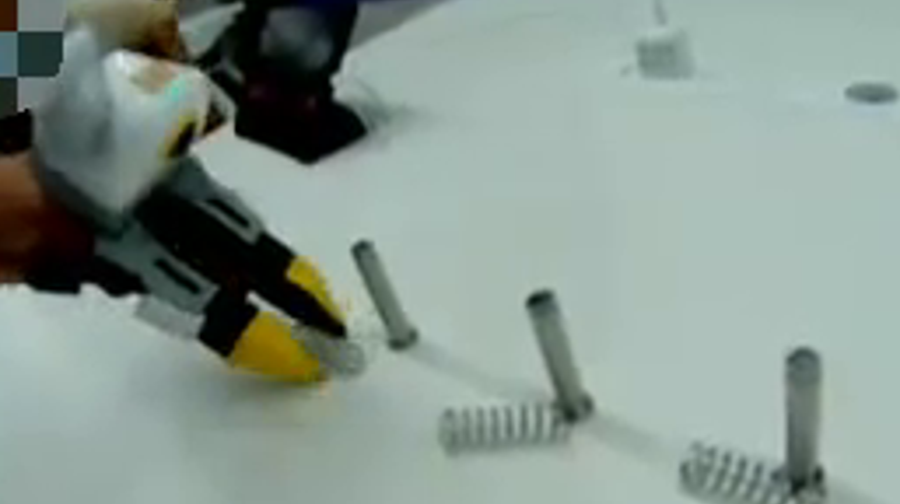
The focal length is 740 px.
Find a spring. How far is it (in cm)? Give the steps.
Position in the image: (488, 425)
Edge pixels: (438, 432), (567, 421)
Span in pixels = √((567 − 438)² + (432 − 421)²) = 129 px
Actual span ≈ 5.4 cm
Depth = focal length × actual span / span in pixels = 740 × 5.4 / 129 = 31.0 cm
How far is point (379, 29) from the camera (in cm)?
350.7
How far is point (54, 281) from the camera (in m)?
0.312
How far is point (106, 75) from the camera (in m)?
0.259
